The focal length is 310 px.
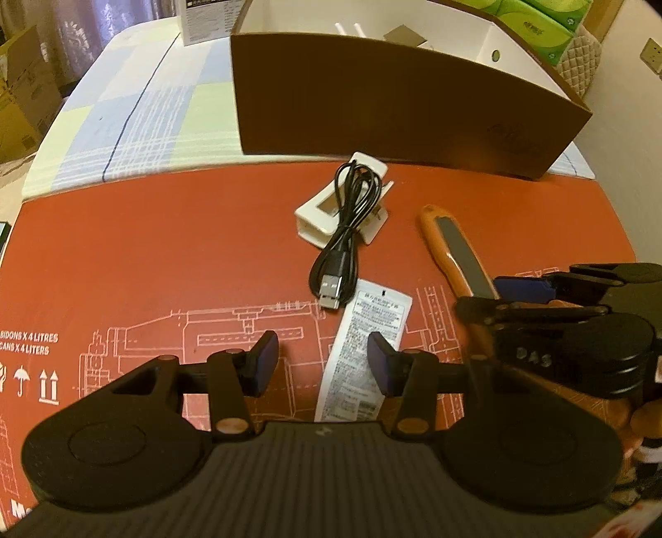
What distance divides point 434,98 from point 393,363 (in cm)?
20.5

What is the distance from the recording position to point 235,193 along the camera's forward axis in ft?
0.800

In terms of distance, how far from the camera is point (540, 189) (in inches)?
11.77

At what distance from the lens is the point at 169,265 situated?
0.686ft

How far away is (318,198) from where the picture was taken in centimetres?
21.7

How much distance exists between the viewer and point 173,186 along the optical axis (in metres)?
0.240

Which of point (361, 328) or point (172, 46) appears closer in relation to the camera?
point (361, 328)

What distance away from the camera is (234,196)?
9.53 inches

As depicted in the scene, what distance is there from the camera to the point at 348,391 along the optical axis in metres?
0.170

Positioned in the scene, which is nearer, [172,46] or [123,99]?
[123,99]

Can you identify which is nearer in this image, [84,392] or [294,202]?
[84,392]

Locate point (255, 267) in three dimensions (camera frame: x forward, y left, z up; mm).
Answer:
(217, 49, -3)

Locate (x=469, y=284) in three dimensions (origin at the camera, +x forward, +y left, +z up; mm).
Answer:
(207, -106, -16)

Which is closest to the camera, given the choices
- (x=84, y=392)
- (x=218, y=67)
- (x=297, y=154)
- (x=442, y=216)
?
(x=84, y=392)

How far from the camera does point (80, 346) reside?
0.557 feet

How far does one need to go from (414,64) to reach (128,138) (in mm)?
282

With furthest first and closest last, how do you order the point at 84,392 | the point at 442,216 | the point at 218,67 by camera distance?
the point at 218,67 → the point at 442,216 → the point at 84,392

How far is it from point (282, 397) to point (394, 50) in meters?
0.240

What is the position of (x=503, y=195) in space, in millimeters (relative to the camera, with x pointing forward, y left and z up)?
(283, -190, 72)

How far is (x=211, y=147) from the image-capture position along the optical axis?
0.859 ft

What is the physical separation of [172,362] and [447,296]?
0.197 meters

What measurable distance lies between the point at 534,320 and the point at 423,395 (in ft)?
0.319

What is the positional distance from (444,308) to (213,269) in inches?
6.83
